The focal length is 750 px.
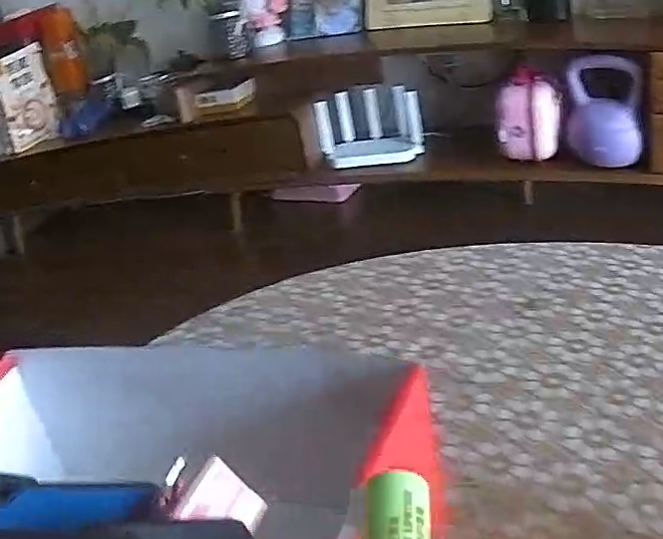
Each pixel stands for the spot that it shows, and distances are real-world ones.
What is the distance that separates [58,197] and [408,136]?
1.085 meters

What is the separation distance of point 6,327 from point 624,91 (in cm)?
170.2

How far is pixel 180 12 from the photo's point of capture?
2178 millimetres

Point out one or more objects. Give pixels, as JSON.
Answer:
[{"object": "box", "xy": [395, 410]}]

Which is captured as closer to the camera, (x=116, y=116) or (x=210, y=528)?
(x=210, y=528)

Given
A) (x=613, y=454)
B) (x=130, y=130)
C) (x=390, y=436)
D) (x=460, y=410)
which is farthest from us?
(x=130, y=130)

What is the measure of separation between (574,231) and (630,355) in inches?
52.09

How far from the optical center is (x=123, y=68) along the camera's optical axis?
230.7 centimetres

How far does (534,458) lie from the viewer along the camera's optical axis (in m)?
0.431

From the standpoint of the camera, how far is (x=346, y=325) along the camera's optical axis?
1.993ft

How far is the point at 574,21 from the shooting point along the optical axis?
5.804 ft

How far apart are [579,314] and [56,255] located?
2.069m

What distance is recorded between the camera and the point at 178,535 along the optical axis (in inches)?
6.88

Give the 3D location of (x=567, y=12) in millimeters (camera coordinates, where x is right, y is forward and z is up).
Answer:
(573, 1778, 683)

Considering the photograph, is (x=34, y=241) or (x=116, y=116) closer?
(x=116, y=116)

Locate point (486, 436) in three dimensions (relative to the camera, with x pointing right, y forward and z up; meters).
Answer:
(0.098, 0.456, -0.104)

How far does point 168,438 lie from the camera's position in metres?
0.442

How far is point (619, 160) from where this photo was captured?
1641 mm
